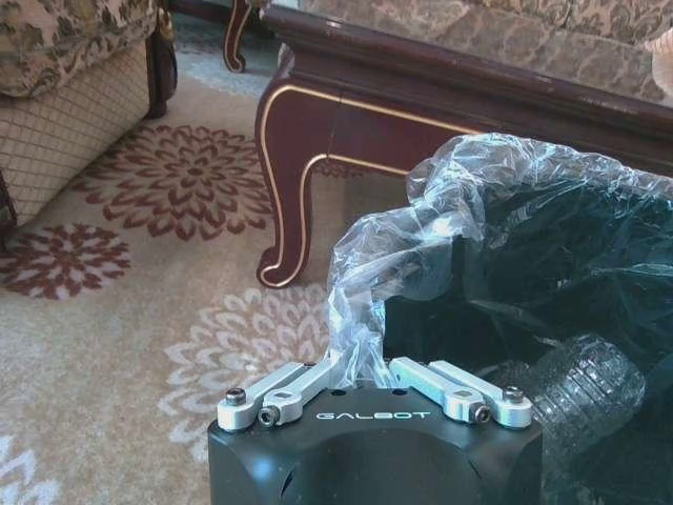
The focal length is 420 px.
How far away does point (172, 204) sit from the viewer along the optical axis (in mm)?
978

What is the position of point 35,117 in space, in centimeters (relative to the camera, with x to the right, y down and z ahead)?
(-53.0, -24.8, 72.0)

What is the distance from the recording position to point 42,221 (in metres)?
0.839

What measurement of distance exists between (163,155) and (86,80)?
0.975 feet

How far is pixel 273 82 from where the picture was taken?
0.602 metres

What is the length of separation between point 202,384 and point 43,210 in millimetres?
547

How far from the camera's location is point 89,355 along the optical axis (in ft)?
2.116

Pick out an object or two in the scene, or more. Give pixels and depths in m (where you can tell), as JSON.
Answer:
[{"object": "clear plastic bottle", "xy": [573, 404]}, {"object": "bin", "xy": [526, 285]}, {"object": "curved table leg", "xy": [289, 201], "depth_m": 0.714}]

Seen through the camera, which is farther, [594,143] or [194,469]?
[594,143]

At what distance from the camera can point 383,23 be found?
565 mm

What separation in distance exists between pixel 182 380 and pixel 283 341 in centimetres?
18.2

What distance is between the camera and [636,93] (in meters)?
0.581

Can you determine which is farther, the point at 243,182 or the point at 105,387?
the point at 243,182

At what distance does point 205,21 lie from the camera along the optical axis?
2.284 metres

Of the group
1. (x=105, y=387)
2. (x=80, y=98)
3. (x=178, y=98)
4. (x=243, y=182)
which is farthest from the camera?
(x=178, y=98)

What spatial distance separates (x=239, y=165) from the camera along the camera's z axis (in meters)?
1.179

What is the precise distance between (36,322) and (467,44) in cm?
79.2

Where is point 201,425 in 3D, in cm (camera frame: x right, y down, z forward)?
(-19.7, 24.2, 59.8)
